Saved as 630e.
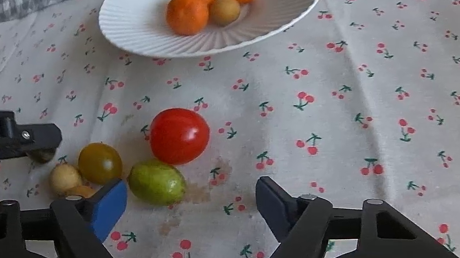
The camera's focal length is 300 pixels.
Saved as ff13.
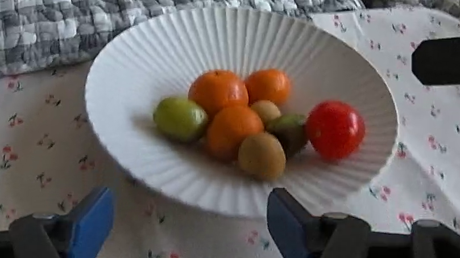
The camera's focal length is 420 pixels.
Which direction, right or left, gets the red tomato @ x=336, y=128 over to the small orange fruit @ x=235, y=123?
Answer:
left
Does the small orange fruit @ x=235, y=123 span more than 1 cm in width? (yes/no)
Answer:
yes
